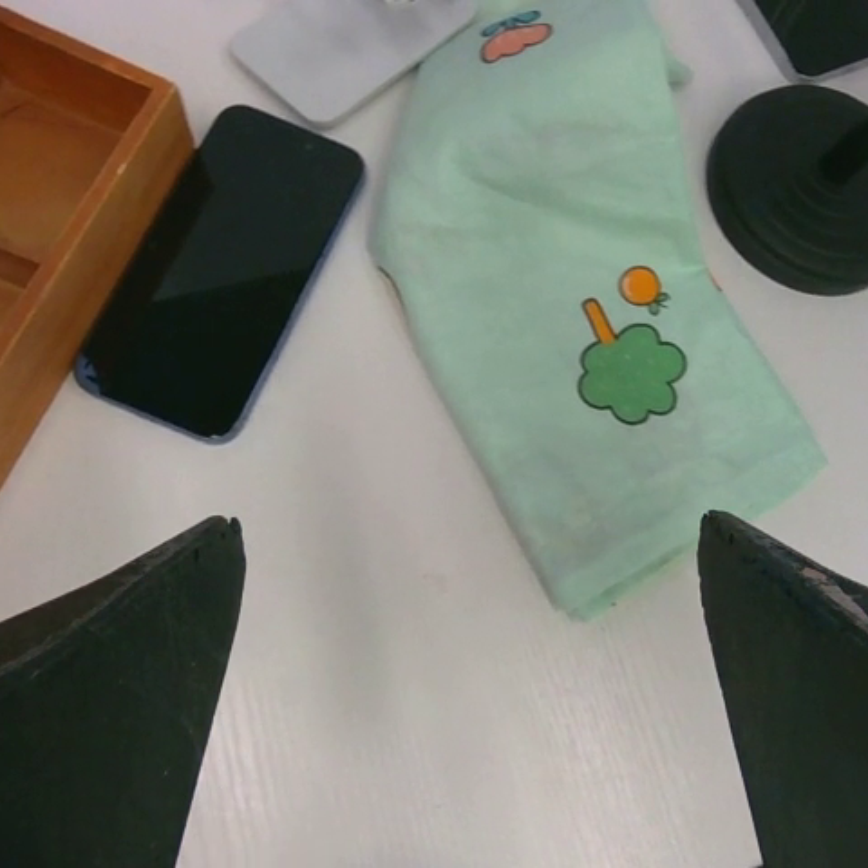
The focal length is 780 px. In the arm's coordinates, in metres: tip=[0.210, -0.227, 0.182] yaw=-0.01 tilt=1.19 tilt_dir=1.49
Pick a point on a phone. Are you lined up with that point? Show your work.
Phone: at (181, 348)
Where the gripper would land if it went straight down: (400, 610)
Offset right in the picture: about -0.093 m
Offset up in the picture: about 0.103 m
Picture right, in the arm's axes = (cos(yaw), sin(yaw)) = (cos(-0.01), sin(-0.01)) = (1.000, -0.010)
Picture up, in the arm's axes = (-sin(yaw), cos(yaw)) = (0.010, 1.000)
Move = offset right * picture right + offset up * picture up = -0.093 * (1.000, -0.010) + 0.103 * (0.010, 1.000) = (-0.092, 0.104) m
New position = tip + move = (0.210, -0.227) + (-0.092, 0.104) = (0.118, -0.123) m
Length of the move = sqrt((-0.092)^2 + 0.104^2) = 0.139 m
Lined up (within 0.02 m)? 0.139 >= 0.02, so no
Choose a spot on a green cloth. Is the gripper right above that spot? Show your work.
Green cloth: at (628, 420)
Where the gripper would land if it went straight down: (400, 610)
Offset right in the picture: about 0.095 m
Offset up in the picture: about 0.080 m
Picture right, in the arm's axes = (cos(yaw), sin(yaw)) = (cos(-0.01), sin(-0.01)) = (1.000, -0.010)
Picture up, in the arm's axes = (-sin(yaw), cos(yaw)) = (0.010, 1.000)
Move = offset right * picture right + offset up * picture up = 0.095 * (1.000, -0.010) + 0.080 * (0.010, 1.000) = (0.096, 0.079) m
New position = tip + move = (0.210, -0.227) + (0.096, 0.079) = (0.306, -0.148) m
Length of the move = sqrt(0.096^2 + 0.079^2) = 0.124 m
Lined up (within 0.02 m)? 0.124 >= 0.02, so no
